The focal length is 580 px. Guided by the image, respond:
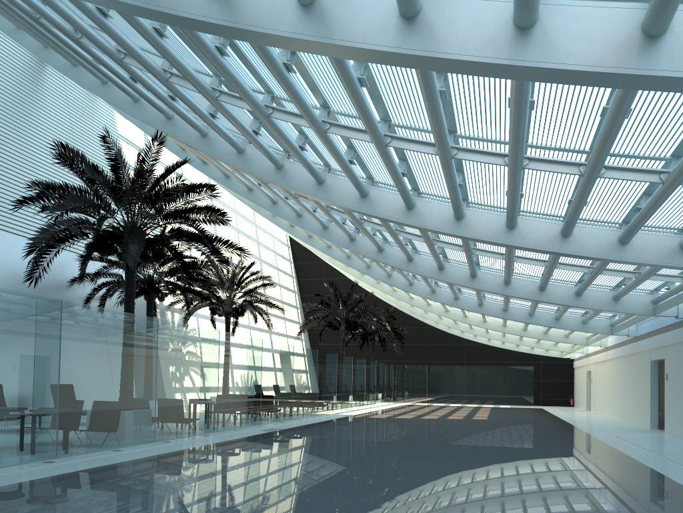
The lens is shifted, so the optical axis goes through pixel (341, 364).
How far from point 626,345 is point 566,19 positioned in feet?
67.6

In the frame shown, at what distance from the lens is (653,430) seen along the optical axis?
61.1 feet

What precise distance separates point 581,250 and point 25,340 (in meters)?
9.37

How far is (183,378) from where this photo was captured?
1348 centimetres

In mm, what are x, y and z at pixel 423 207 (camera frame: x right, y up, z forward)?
(1562, 2982, 11029)

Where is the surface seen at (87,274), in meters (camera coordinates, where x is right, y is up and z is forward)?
(-8.27, 2.95, 18.94)

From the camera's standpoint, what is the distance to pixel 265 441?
1338 cm

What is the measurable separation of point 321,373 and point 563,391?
72.4 feet

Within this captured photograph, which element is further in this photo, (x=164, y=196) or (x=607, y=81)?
(x=164, y=196)

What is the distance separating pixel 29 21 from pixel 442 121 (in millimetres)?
8790

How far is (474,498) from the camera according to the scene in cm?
715

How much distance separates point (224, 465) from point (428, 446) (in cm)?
519

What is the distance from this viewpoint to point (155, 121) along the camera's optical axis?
12648 millimetres

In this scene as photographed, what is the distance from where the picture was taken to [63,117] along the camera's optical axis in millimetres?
21179

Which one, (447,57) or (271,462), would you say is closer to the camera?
(447,57)

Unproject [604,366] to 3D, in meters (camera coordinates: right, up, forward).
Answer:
(12.59, -0.07, 27.83)

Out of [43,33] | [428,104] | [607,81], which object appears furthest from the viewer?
[43,33]

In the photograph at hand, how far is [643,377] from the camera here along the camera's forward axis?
20.1 meters

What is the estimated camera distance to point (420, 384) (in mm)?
40511

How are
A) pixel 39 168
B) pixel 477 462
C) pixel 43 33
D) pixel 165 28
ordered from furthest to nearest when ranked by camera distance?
pixel 39 168, pixel 43 33, pixel 477 462, pixel 165 28

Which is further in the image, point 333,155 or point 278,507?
point 333,155

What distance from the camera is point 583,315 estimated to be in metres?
21.7

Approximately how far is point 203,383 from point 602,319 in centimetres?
1495
